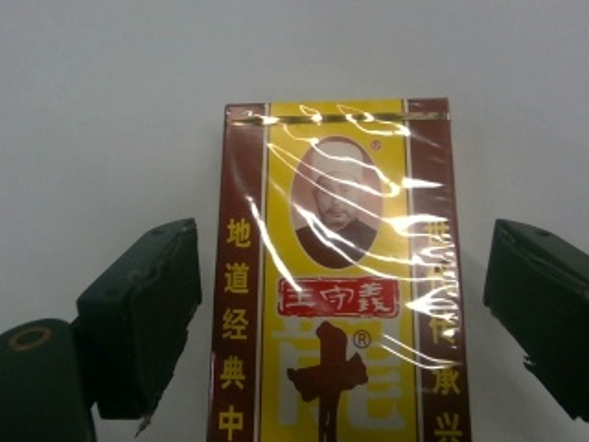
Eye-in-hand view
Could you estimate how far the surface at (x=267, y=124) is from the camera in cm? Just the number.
11.0
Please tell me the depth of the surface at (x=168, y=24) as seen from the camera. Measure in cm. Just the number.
14.5
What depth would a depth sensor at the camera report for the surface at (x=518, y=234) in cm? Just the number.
8.0
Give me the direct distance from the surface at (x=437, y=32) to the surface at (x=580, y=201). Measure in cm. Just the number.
7.2
